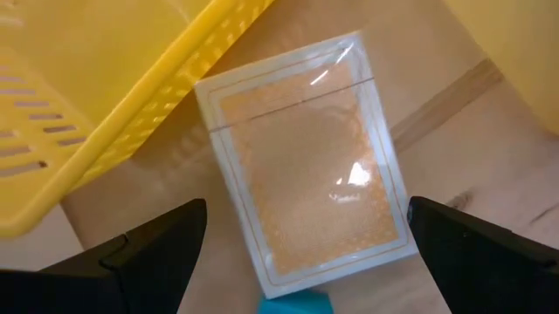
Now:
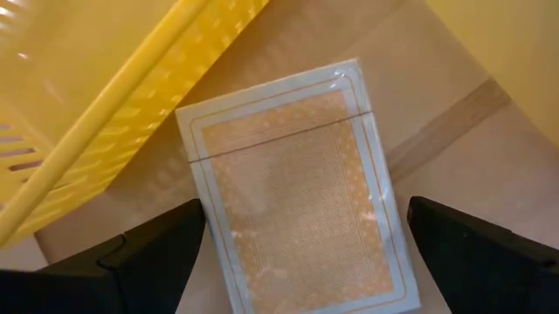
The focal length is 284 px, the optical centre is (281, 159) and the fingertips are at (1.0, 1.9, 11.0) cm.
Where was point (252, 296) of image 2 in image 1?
[271, 251]
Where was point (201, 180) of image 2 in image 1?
[220, 149]
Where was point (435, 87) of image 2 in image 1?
[439, 65]
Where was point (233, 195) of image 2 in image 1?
[250, 160]
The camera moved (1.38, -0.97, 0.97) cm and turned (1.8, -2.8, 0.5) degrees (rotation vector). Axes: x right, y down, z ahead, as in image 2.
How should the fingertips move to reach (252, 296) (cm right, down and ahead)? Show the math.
Match in image 1: (271, 251)
Lens distortion: small
Without the rotation = (271, 251) rotated by (-1.8, 2.8, -0.5) degrees = (286, 261)
Disparity in y = 261 - 296 = -35 px
Pixels from centre = 261 - 159 = 102 px
Depth = (focal length · move down - pixels from centre · move ahead) / disparity = (284 · (-0.97) - 102 · 0.97) / (-35) = (-275.48 - 98.94) / (-35) = -374.42 / (-35) = 10.7 cm
Right of the camera = (x - centre x) · depth / focal length = (252 - 281) · 10.7 / 284 = -1.1 cm
Down from the camera = (y - centre y) · depth / focal length = (296 - 159) · 10.7 / 284 = 5.2 cm
From the fingertips = (right, down, depth) - fingertips = (-1.1, 5.2, 10.7) - (1.0, 1.9, 11.0) = (-2.1, 3.3, -0.3) cm
If I closed now, would that point be between the fingertips? no
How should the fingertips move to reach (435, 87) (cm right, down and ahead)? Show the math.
Match in image 1: (439, 65)
Lens distortion: small
Without the rotation = (439, 65) rotated by (-1.8, 2.8, -0.5) degrees = (455, 71)
Disparity in x = 455 - 435 = 20 px
Pixels from centre = 455 - 281 = 174 px
Depth = (focal length · move right - pixels from centre · move ahead) / disparity = (284 · 1.38 - 174 · 0.97) / 20 = (391.92 - 168.78) / 20 = 223.14 / 20 = 11.2 cm
Right of the camera = (x - centre x) · depth / focal length = (435 - 281) · 11.2 / 284 = 6.1 cm
Down from the camera = (y - centre y) · depth / focal length = (87 - 159) · 11.2 / 284 = -2.8 cm
From the fingertips = (right, down, depth) - fingertips = (6.1, -2.8, 11.2) - (1.0, 1.9, 11.0) = (5.1, -4.7, 0.2) cm
If I closed now, would that point be between the fingertips? no
